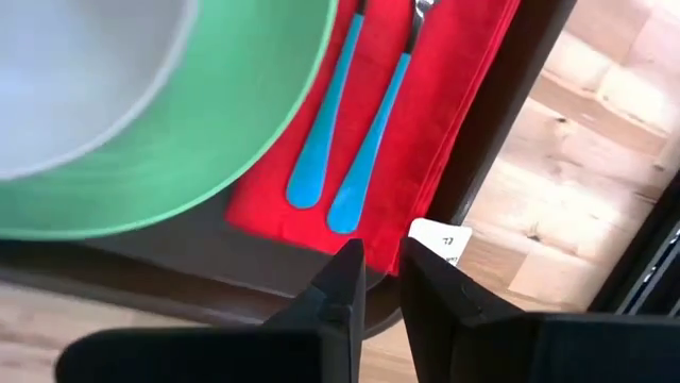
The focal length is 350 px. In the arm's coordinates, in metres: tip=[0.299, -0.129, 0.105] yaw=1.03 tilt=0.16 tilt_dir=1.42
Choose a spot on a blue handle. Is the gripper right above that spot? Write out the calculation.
Blue handle: at (347, 203)
Where the gripper would land: (338, 175)
Offset right in the image ≈ 0.006 m
Offset up in the image ≈ -0.017 m
Image right, in the arm's axes = (cos(yaw), sin(yaw)) = (cos(1.03), sin(1.03)) = (0.515, 0.857)
Image up, in the arm's axes = (-sin(yaw), cos(yaw)) = (-0.857, 0.515)
Move = offset right · image right + offset up · image up = 0.006 · (0.515, 0.857) + (-0.017) · (-0.857, 0.515) = (0.018, -0.004) m
Goal = tip + move = (0.299, -0.129) + (0.018, -0.004) = (0.317, -0.133) m
Distance to move = √(0.018² + (-0.004)²) = 0.018 m
Lined up (within 0.02 m)? 0.018 < 0.02, so yes
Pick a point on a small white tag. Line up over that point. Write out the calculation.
Small white tag: at (444, 238)
Where the gripper would land: (338, 175)
Offset right in the image ≈ 0.067 m
Offset up in the image ≈ -0.041 m
Image right, in the arm's axes = (cos(yaw), sin(yaw)) = (cos(1.03), sin(1.03)) = (0.515, 0.857)
Image up, in the arm's axes = (-sin(yaw), cos(yaw)) = (-0.857, 0.515)
Move = offset right · image right + offset up · image up = 0.067 · (0.515, 0.857) + (-0.041) · (-0.857, 0.515) = (0.070, 0.036) m
Goal = tip + move = (0.299, -0.129) + (0.070, 0.036) = (0.369, -0.093) m
Distance to move = √(0.070² + 0.036²) = 0.079 m
Already lined up (within 0.02 m)? 0.079 ≥ 0.02, so no
